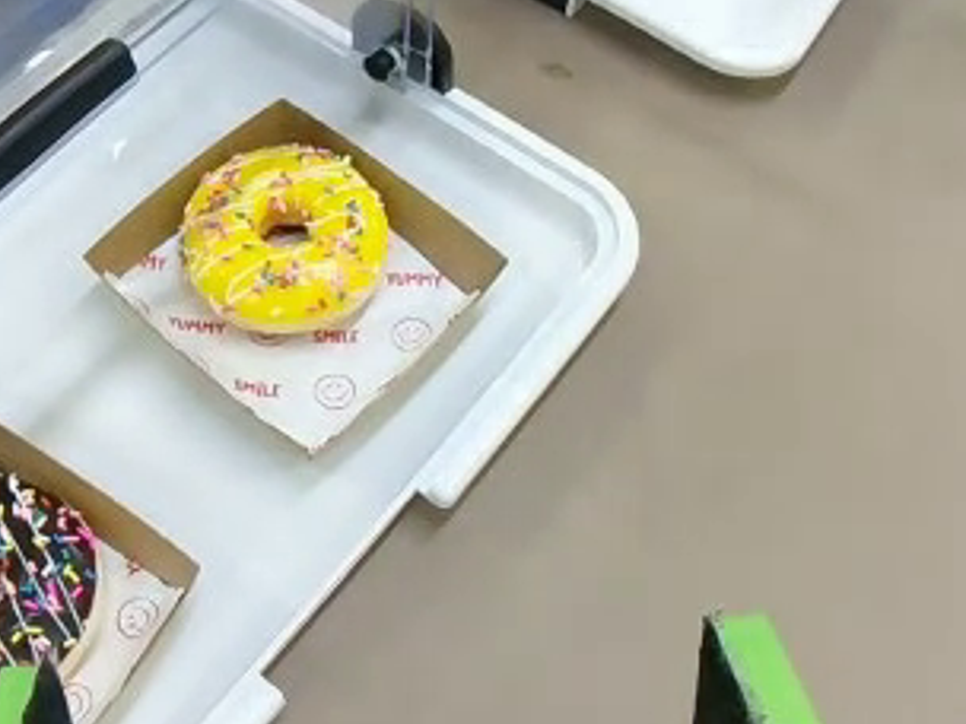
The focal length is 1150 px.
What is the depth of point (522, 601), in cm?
46.1
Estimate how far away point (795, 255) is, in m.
0.547
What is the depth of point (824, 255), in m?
0.547
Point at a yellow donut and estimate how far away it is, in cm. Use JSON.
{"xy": [284, 227], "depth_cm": 51.7}
